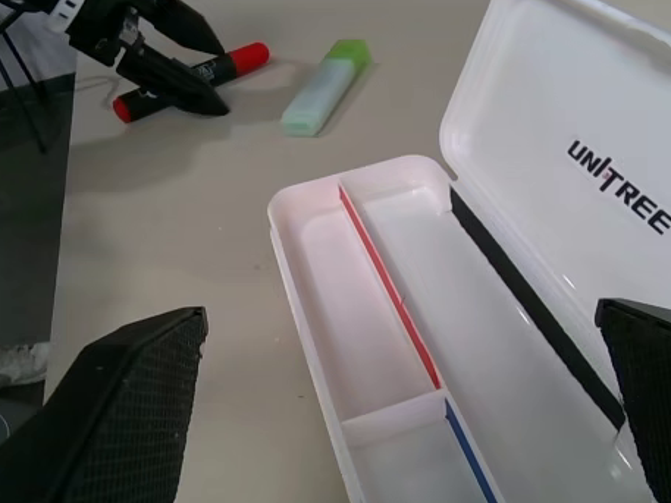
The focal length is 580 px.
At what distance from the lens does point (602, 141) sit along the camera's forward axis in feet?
0.655

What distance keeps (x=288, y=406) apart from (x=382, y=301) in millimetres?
58

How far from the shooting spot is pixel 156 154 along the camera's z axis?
0.376m

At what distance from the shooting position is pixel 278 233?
0.266 meters

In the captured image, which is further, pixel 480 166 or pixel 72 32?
pixel 72 32

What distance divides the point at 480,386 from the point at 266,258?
0.402ft

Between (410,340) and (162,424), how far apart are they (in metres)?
0.151

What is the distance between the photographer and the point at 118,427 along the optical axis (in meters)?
0.066

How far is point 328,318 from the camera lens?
0.238m

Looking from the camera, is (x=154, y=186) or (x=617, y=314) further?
(x=154, y=186)

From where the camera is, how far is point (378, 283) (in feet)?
0.814

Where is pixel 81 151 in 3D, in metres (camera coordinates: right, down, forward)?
(-0.169, -0.066, 0.397)

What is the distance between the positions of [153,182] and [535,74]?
0.225 meters

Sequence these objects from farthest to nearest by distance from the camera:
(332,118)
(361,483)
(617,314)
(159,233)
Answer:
(332,118) > (159,233) > (361,483) > (617,314)

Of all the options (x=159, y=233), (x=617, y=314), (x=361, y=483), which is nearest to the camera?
(x=617, y=314)

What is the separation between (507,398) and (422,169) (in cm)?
13.1

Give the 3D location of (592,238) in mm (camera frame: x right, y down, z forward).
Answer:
(91, -5, 202)

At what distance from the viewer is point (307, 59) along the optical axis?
44.9 centimetres

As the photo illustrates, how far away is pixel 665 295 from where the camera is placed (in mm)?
173

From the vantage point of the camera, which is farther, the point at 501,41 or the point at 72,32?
the point at 72,32

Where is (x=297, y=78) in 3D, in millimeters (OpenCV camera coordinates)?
(-27, -125, 427)

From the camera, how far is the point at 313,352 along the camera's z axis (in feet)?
0.692

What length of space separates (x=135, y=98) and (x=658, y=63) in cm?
33.5
